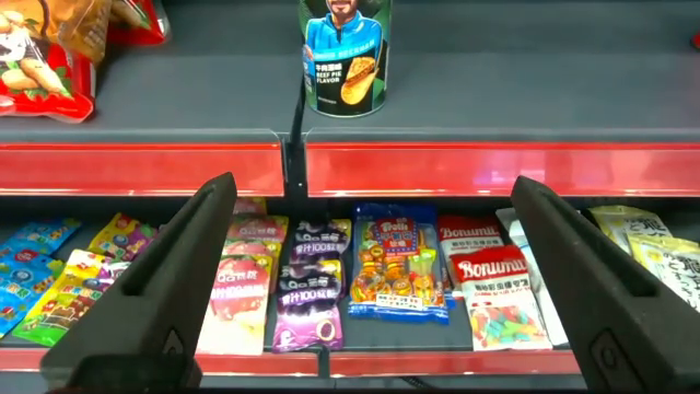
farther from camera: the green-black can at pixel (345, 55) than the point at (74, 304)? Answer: no
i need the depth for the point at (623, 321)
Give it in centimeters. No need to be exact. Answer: Close to 8 cm.
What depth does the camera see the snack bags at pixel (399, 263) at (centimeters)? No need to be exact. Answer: Approximately 64 cm.
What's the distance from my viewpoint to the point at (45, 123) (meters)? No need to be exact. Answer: 0.28 m from the camera.
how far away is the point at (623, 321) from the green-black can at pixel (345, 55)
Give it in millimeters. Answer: ~221 mm
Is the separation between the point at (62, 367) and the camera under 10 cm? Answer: yes
